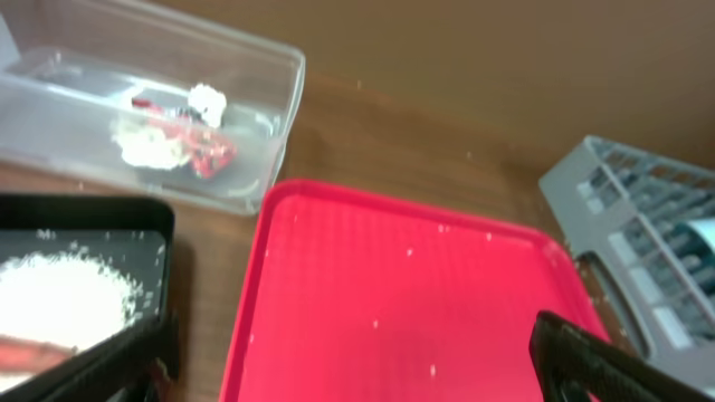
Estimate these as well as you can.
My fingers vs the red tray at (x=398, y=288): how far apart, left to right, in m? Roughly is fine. right: 0.04 m
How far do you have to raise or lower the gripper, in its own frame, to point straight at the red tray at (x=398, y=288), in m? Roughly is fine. down: 0.18 m
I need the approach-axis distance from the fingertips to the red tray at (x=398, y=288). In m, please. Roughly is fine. about 0.24 m
